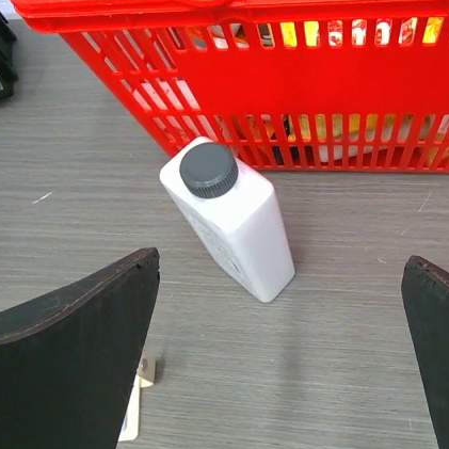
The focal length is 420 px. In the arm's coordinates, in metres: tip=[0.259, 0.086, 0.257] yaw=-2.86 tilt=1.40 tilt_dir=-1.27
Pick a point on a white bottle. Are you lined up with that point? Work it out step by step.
White bottle: at (223, 196)
Where the gripper would land if lowered vertically: (320, 374)
Offset right in the picture ≈ -0.046 m
Offset up in the picture ≈ 0.078 m
Picture right, in the arm's axes = (cos(yaw), sin(yaw)) = (cos(-2.86), sin(-2.86)) = (-0.961, -0.278)
Picture up, in the arm's axes = (-sin(yaw), cos(yaw)) = (0.278, -0.961)
Move = offset right × picture right + offset up × picture up = -0.046 × (-0.961, -0.278) + 0.078 × (0.278, -0.961) = (0.066, -0.062) m
Goal = tip + move = (0.259, 0.086) + (0.066, -0.062) = (0.325, 0.024) m
Distance to move = √(0.066² + (-0.062)²) = 0.091 m
Lined up (within 0.02 m)? 0.091 ≥ 0.02, so no
